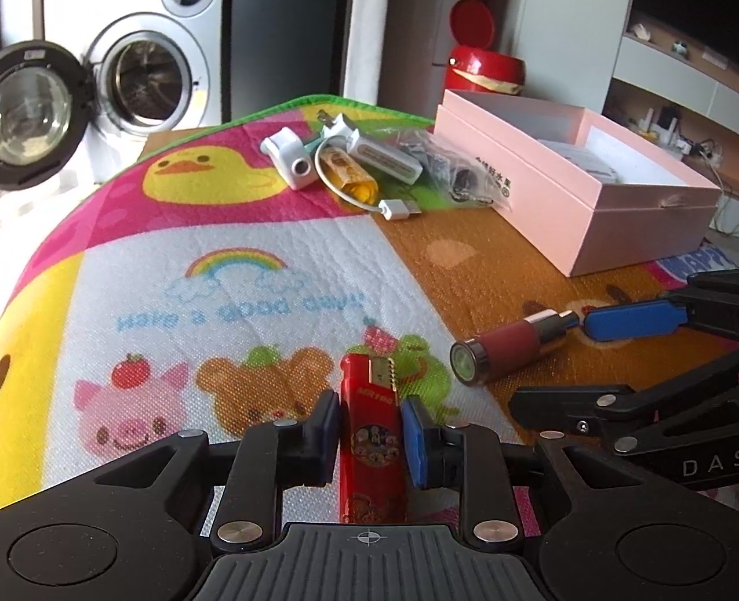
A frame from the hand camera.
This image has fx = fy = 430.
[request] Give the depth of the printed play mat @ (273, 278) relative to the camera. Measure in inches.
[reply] It's 9.0 in away.
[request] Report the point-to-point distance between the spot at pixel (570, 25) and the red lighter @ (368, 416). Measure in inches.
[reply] It's about 70.6 in.
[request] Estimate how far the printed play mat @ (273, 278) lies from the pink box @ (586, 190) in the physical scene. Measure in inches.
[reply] My estimate is 7.5 in.
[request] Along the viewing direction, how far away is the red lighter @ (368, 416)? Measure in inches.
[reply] 5.4 in or so.
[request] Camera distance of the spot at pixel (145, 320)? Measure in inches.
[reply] Maybe 7.5 in.
